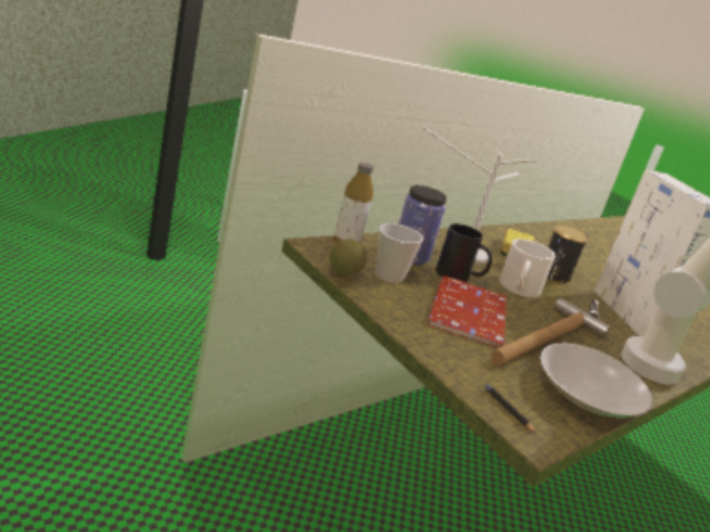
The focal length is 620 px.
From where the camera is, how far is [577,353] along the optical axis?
1004mm

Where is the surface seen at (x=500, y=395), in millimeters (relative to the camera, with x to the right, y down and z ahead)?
(209, 185, 874)

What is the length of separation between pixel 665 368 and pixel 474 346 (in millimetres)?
334

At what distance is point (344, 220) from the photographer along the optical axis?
1.21 m

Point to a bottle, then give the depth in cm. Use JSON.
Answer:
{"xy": [355, 205], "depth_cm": 119.3}

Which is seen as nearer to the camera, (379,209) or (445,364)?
(445,364)

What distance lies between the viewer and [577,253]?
129.3cm

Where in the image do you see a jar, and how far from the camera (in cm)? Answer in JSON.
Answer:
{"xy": [423, 218], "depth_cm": 118.3}

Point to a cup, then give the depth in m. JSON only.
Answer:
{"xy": [396, 251], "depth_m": 1.102}

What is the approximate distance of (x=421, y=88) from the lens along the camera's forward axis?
4.852 feet

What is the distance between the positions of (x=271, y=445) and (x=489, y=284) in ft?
2.79

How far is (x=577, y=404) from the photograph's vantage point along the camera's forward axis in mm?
884

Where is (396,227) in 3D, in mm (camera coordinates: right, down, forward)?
(80, -73, 1162)

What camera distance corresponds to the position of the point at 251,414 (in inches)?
67.02

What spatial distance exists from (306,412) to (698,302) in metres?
1.18

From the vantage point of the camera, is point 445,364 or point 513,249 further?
point 513,249

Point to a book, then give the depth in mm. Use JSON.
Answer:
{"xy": [469, 311], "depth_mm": 1082}

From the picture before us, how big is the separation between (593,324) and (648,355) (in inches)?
4.82

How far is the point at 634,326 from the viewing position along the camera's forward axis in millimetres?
1190

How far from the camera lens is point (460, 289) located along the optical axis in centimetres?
115.4
